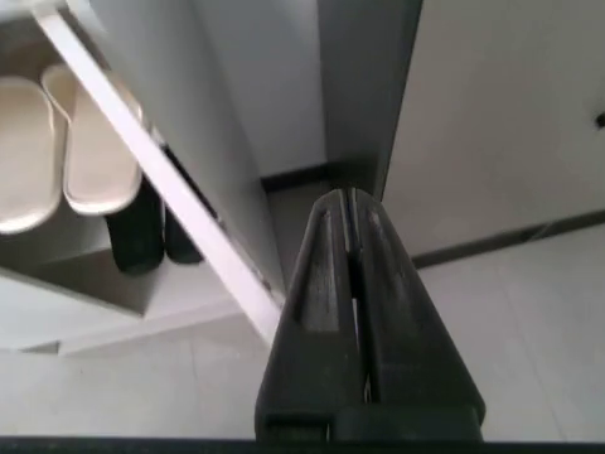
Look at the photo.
Between the point at [314, 120] and the point at [44, 400], the one that lies farther from the camera is the point at [44, 400].
Between the point at [406, 18] and the point at [497, 278], the one that lies farther from the camera is the point at [497, 278].
Between the point at [405, 121] and the point at [110, 407], the one that lies farther from the camera is the point at [110, 407].
